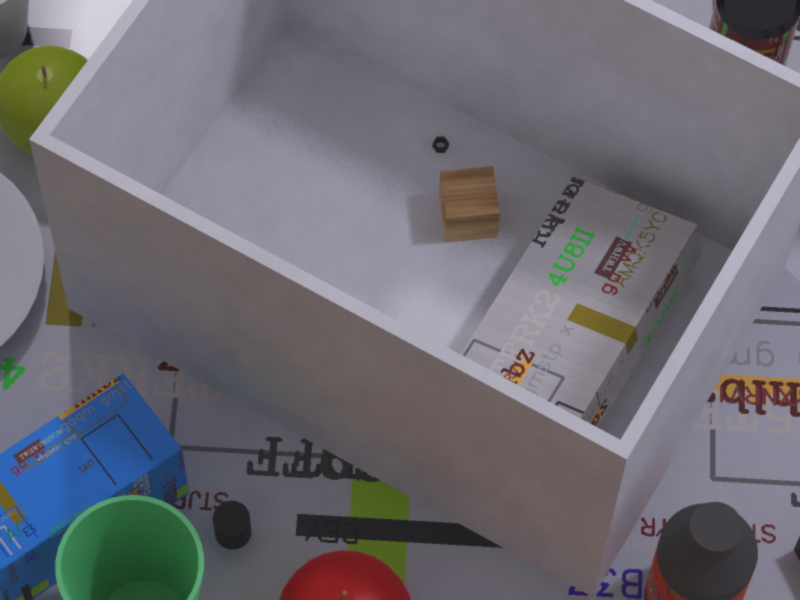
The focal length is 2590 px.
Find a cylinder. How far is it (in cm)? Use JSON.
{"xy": [232, 525], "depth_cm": 156.4}
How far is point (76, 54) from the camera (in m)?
1.671
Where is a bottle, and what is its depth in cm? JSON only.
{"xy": [703, 555], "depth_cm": 146.8}
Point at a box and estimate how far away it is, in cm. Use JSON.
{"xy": [586, 299], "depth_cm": 160.6}
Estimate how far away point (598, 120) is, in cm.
162.9
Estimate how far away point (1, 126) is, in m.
1.671
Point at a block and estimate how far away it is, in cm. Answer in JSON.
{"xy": [469, 204], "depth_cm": 164.7}
